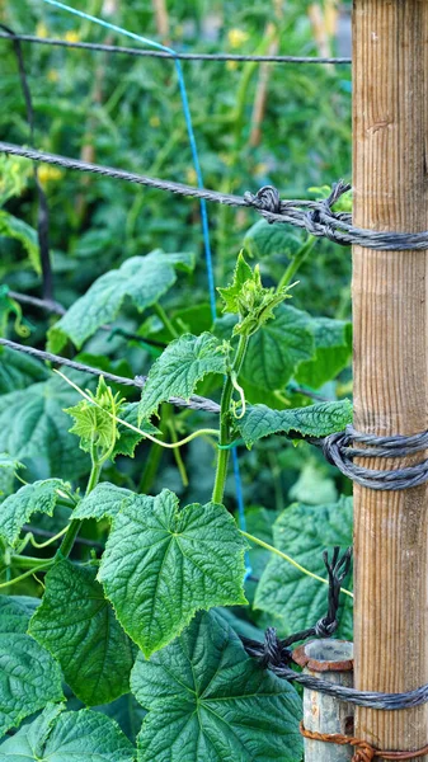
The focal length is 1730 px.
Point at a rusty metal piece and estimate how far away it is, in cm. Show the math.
Location: (324, 653)
Edges: (292, 654), (352, 657)
Apparent size = sqrt((352 - 292)^2 + (657 - 654)^2) = 60 px
Physical size: about 4.4 cm
Depth = focal length * physical size / apparent size = 1730 * 4.4 / 60 = 126.9 cm
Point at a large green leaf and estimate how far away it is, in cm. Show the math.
Location: (170, 565)
Edges: (121, 622), (221, 506)
Apparent size = sqrt((221 - 121)^2 + (622 - 506)^2) = 153 px
Physical size: about 11.1 cm
Depth = focal length * physical size / apparent size = 1730 * 11.1 / 153 = 125.5 cm
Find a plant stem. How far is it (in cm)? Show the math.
Location: (226, 422)
Edges: (215, 502), (241, 335)
Apparent size = sqrt((241 - 215)^2 + (502 - 335)^2) = 169 px
Physical size: about 12.8 cm
Depth = focal length * physical size / apparent size = 1730 * 12.8 / 169 = 131.0 cm
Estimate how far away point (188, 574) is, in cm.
124.5
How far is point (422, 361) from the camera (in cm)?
117.2
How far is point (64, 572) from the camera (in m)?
1.354
